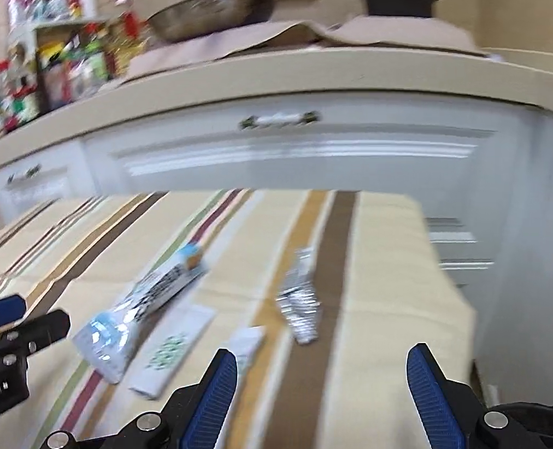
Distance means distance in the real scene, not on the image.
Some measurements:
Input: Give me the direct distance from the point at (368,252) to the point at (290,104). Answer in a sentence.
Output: Between the point at (368,252) and the point at (290,104), the distance is 28.4 cm.
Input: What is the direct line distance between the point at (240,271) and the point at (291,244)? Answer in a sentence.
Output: The 3D distance between the point at (240,271) and the point at (291,244) comes to 5.8 cm.
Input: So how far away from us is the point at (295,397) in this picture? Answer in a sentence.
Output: The depth of the point at (295,397) is 17.3 cm.
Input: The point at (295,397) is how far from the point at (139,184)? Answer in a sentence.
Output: As the crow flies, the point at (139,184) to the point at (295,397) is 53.3 cm.
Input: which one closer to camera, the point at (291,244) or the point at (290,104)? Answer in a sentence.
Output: The nearer to the camera, of the point at (291,244) and the point at (290,104), is the point at (291,244).
